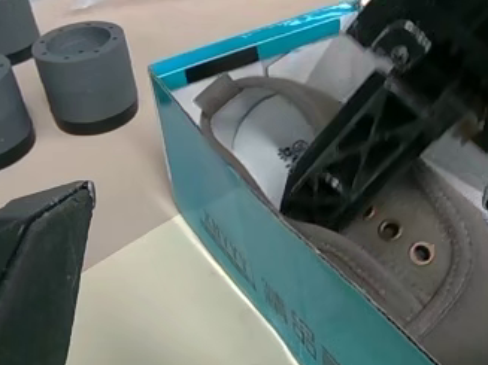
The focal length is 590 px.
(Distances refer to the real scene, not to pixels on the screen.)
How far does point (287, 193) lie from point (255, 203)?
2.7 centimetres

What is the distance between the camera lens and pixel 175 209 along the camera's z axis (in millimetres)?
336

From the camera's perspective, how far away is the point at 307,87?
0.282 metres

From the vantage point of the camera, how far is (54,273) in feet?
0.272

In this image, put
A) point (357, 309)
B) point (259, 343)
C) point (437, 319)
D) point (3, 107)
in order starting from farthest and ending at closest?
point (3, 107), point (259, 343), point (437, 319), point (357, 309)

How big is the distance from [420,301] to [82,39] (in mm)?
296

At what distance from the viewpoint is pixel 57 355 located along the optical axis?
0.083m

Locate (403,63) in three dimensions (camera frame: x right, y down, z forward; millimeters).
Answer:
(50, -37, 184)

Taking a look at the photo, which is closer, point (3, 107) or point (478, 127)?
point (478, 127)

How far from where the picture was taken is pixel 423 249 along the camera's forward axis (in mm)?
225

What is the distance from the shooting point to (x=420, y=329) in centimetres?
21.0

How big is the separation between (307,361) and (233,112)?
11.5 cm

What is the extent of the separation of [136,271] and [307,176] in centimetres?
12.3

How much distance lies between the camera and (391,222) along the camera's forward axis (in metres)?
0.231

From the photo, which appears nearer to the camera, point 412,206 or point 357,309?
point 357,309

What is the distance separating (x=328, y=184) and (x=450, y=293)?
5.9cm

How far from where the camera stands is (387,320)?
15.9cm

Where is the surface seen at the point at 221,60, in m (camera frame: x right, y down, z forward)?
(-0.011, -0.062, 0.295)

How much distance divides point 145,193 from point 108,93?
8.5 centimetres

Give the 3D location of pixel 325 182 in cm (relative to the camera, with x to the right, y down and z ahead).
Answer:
(3.0, 0.0, 21.6)

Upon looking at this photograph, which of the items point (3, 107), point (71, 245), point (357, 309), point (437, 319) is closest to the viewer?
point (71, 245)

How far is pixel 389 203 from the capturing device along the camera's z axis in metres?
0.233

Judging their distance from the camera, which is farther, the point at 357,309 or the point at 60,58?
the point at 60,58
